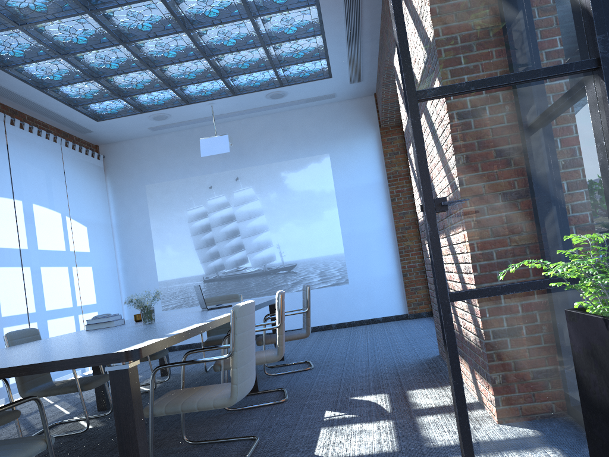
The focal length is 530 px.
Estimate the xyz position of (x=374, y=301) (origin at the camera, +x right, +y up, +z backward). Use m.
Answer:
(1.23, -0.91, -9.25)

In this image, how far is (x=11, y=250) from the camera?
6.88m

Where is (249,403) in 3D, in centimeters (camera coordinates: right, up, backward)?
(-48, -134, -457)

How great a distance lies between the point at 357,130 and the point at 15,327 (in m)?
6.18

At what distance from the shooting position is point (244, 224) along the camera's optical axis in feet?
31.4

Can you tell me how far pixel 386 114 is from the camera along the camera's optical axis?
8.78m

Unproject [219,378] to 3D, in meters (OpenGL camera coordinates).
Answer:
(-0.98, -1.48, -6.07)

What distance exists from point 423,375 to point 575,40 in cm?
320

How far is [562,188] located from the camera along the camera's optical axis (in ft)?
6.89

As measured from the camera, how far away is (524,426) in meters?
2.09

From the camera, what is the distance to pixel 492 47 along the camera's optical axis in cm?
215

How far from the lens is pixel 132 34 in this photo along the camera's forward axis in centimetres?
599

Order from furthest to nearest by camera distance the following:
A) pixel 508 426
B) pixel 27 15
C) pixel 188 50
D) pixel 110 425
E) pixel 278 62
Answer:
1. pixel 278 62
2. pixel 188 50
3. pixel 27 15
4. pixel 110 425
5. pixel 508 426

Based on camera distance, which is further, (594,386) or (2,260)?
(2,260)

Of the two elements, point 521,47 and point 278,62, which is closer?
point 521,47

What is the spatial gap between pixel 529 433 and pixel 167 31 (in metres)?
5.67

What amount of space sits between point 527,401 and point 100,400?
4351 millimetres

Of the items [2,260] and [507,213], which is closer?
[507,213]

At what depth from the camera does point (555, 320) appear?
6.85 ft

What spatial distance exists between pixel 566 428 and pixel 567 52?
4.90ft

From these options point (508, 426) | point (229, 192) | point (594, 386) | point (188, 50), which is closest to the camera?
point (594, 386)

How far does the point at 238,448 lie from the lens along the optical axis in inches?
132

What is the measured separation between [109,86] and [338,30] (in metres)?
3.25
